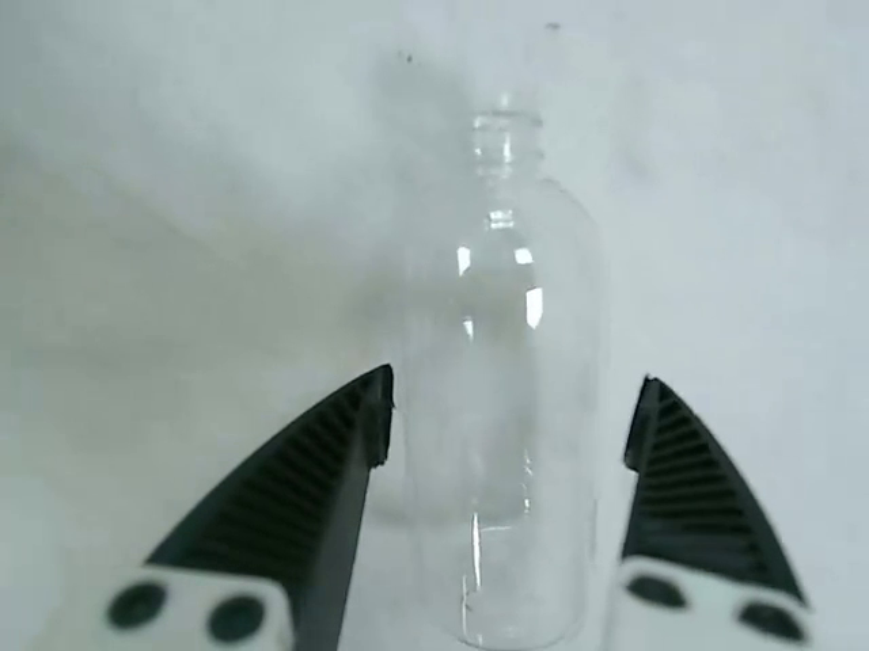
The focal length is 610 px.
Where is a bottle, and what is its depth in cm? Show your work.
Position in the image: (503, 294)
Opposite edges: (402, 320), (601, 328)
Size in the image = √((601 - 402)² + (328 - 320)²) = 199 px
Physical size ≈ 5.1 cm
Distance from the camera = focal length · physical size / size in the image = 610 · 5.1 / 199 = 15.6 cm
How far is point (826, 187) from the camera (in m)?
0.154
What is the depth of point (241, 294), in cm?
14.6
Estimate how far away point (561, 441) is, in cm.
16.5
